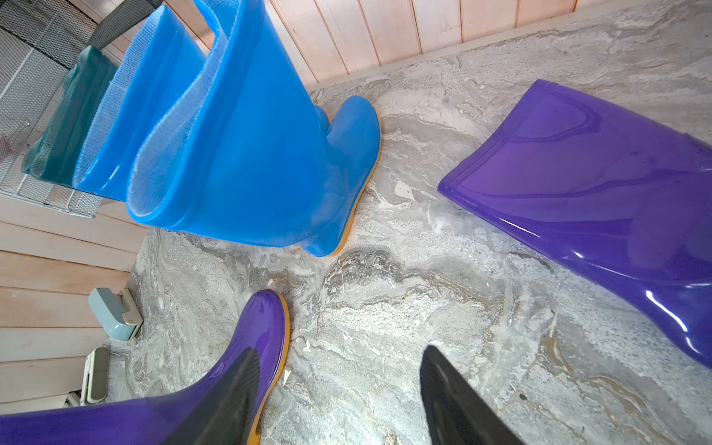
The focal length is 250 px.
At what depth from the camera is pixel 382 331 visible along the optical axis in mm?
306

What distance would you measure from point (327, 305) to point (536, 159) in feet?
0.96

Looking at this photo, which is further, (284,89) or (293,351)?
(293,351)

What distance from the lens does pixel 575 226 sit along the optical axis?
0.714 feet

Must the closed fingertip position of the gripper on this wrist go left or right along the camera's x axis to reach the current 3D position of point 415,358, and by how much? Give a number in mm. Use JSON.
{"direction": "right", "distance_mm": 83}

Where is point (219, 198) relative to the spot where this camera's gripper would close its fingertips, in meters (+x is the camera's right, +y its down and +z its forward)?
(-0.074, -0.063, 0.056)

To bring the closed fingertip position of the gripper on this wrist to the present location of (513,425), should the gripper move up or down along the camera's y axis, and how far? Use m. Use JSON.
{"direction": "down", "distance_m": 0.126}

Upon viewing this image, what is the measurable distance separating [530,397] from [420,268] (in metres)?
0.15

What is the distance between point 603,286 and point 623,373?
0.225ft

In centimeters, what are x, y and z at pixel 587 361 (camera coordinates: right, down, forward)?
(21.7, 11.6, 21.9)

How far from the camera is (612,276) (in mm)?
200

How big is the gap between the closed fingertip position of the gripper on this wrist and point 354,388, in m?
0.25

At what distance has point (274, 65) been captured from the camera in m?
0.17

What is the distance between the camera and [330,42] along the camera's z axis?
0.45m

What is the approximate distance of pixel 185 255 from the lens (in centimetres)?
55.0

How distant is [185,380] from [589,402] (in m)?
0.54

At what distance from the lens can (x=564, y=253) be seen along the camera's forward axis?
0.22 meters

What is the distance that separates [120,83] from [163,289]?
1.520 feet

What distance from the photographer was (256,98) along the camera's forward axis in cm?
16.2

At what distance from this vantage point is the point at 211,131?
0.14 meters

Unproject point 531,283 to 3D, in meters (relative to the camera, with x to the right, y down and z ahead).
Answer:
(0.194, 0.061, 0.253)

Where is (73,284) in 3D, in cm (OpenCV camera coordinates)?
(-63.6, 14.5, 59.1)

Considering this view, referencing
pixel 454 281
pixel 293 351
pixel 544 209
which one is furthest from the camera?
pixel 293 351

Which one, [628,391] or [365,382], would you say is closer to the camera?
[628,391]

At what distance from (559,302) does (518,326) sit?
0.04 meters

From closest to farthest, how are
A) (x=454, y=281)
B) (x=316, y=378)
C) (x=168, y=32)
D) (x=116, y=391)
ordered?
(x=168, y=32) → (x=454, y=281) → (x=316, y=378) → (x=116, y=391)

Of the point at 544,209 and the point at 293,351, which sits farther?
the point at 293,351
